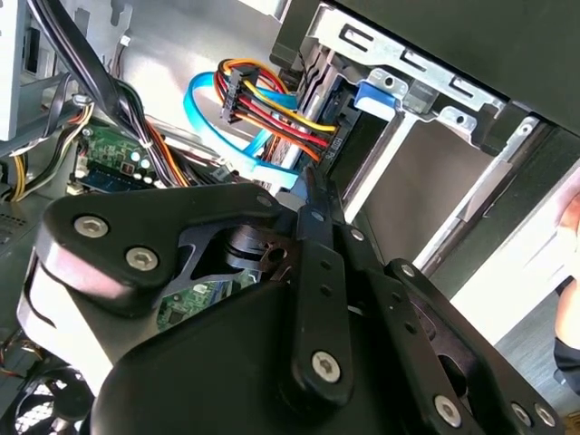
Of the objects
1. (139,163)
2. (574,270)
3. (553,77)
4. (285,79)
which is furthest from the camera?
(574,270)

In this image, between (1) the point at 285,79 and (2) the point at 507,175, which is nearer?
(2) the point at 507,175

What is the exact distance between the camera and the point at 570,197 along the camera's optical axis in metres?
0.348

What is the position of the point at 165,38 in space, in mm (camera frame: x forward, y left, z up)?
(279, 97, 139)

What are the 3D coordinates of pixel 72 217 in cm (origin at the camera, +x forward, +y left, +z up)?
(7.4, 4.5, -0.1)

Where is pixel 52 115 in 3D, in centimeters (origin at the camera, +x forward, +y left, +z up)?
(22.7, 15.2, 6.4)

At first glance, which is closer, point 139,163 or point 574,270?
point 139,163

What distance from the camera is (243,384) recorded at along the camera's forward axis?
0.062 m

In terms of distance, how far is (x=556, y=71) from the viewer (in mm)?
129

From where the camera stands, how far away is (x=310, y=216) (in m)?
0.122

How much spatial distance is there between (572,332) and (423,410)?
0.582m

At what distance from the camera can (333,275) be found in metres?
0.091

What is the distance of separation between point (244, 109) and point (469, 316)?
39.9 centimetres

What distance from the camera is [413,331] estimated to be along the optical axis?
0.084 metres

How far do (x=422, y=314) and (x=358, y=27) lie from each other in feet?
0.320

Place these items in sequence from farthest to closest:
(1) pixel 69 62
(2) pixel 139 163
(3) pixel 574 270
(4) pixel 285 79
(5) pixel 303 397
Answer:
(3) pixel 574 270, (2) pixel 139 163, (4) pixel 285 79, (1) pixel 69 62, (5) pixel 303 397

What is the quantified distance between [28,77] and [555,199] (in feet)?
1.575

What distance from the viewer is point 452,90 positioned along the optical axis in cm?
13.6

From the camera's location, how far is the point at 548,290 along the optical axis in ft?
1.332

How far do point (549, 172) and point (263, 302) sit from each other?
0.136 metres

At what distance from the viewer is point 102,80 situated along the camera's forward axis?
183 mm

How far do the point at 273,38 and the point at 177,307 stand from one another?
292mm

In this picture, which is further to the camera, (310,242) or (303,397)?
(310,242)
